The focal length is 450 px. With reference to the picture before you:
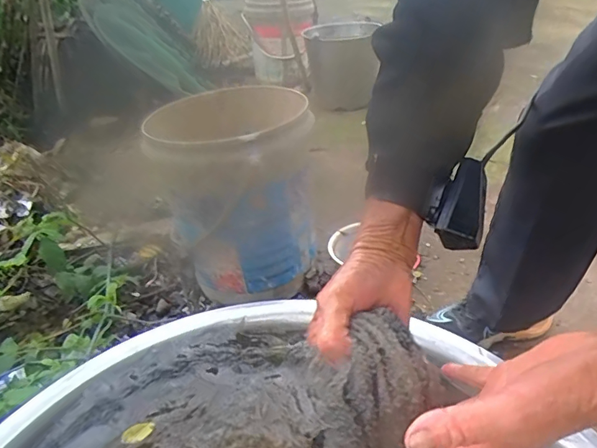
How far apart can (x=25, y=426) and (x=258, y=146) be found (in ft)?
1.476

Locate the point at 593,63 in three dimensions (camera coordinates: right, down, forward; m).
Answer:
(0.286, -0.155, 0.433)

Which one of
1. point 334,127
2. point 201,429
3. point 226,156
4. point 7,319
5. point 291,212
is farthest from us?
point 334,127

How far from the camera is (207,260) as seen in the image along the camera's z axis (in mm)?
822

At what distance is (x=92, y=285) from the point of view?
91.3cm

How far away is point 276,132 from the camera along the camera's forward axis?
2.355 ft

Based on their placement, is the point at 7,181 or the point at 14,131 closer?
the point at 7,181

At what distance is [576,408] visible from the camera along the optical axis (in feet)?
0.731

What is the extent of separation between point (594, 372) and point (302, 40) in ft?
6.293

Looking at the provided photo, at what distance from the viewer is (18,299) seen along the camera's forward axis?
0.939m

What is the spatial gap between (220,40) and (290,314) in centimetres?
216.7

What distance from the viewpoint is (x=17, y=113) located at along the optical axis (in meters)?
1.908

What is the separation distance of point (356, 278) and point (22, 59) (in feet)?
6.814

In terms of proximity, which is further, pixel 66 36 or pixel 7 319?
pixel 66 36

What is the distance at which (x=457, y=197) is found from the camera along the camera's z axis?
1.145 feet

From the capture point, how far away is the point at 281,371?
1.853 feet

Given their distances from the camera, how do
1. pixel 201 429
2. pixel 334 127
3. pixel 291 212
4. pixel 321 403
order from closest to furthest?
pixel 321 403 < pixel 201 429 < pixel 291 212 < pixel 334 127

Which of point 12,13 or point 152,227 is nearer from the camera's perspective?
point 152,227

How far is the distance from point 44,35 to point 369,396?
2.031 metres

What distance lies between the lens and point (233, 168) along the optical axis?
2.253 feet

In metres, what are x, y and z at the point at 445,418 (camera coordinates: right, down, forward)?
(0.077, 0.102, 0.239)

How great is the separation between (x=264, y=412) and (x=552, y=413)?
0.363 m

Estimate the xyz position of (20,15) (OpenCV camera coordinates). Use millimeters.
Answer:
(-1170, -876, 1926)
